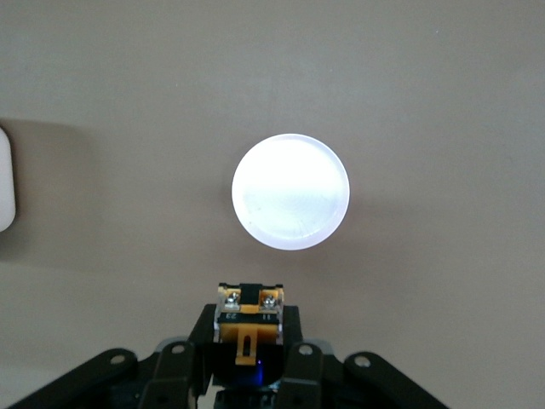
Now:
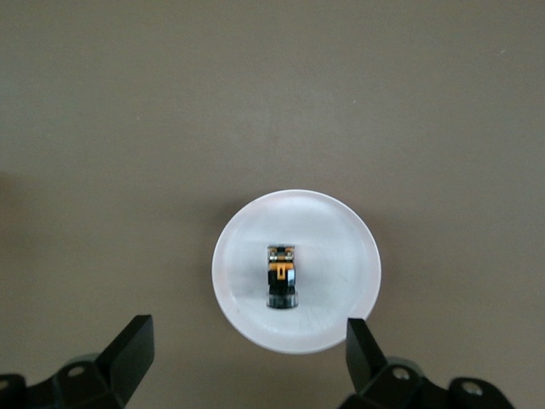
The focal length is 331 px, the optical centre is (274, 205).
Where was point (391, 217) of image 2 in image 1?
[358, 154]
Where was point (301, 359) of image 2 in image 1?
[295, 257]
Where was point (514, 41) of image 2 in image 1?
[446, 23]
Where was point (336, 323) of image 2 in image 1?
[319, 229]
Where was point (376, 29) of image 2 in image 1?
[347, 15]
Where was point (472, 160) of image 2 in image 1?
[416, 112]
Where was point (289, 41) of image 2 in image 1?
[284, 25]
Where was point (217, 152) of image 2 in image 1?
[233, 109]
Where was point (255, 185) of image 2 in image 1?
[261, 132]
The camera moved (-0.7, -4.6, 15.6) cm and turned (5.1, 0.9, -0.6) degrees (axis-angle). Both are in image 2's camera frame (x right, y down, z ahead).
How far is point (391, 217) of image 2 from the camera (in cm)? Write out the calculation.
In image 1: (358, 154)
Lens distortion: small
With the camera's turn undone = (358, 154) rotated by (-5.1, -0.9, 0.6) degrees = (352, 185)
Disparity in x = 352 - 391 = -39 px
Pixels from centre = 352 - 274 = 78 px
Depth = (focal length * move right - pixels from centre * move ahead) / disparity = (331 * (-0.7) - 78 * 15.6) / (-39) = (-231.7 - 1216.8) / (-39) = -1448.5 / (-39) = 37.1 cm
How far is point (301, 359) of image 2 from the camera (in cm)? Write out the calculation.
In image 1: (295, 257)
Lens distortion: small
With the camera's turn undone = (295, 257) rotated by (-5.1, -0.9, 0.6) degrees = (289, 288)
Disparity in y = 288 - 359 = -71 px
Pixels from centre = 288 - 205 = 83 px
Depth = (focal length * move down - pixels from centre * move ahead) / disparity = (331 * (-4.6) - 83 * 15.6) / (-71) = (-1522.6 - 1294.8) / (-71) = -2817.4 / (-71) = 39.7 cm
